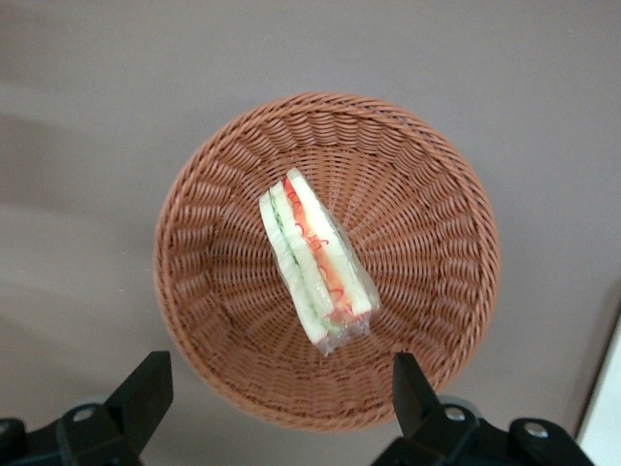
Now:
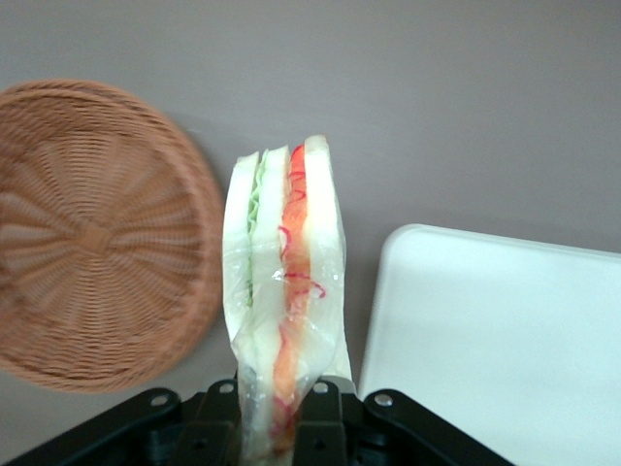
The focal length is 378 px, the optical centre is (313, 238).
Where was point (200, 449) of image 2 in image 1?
on the gripper
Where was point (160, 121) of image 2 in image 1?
[449, 150]
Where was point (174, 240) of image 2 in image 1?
[410, 271]
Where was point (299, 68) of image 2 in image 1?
[564, 98]
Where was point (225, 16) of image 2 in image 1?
[493, 34]
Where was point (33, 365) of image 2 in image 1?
[257, 396]
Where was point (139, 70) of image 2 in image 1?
[389, 85]
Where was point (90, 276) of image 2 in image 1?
hidden
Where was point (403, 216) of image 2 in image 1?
out of view
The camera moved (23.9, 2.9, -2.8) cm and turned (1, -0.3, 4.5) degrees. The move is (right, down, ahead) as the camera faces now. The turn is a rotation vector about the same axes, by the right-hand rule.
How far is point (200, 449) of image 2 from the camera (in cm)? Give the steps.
Same point in image 1: it moves with the camera, so can't triangulate
Estimated depth ≈ 8.4 cm
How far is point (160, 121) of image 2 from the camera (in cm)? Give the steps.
Same point in image 1: (449, 150)
Lens distortion: small
Corrected for the turn = (449, 150) rotated by (-1, 0.3, -4.5) degrees = (444, 146)
Disparity in x = 444 − 160 = 284 px
Pixels from centre = 444 − 313 = 131 px
Depth = (focal length × move right − pixels from centre × move ahead) / disparity = (378 × 23.9 − 131 × (-2.8)) / 284 = (9034.2 − (-366.8)) / 284 = 9401 / 284 = 33.1 cm
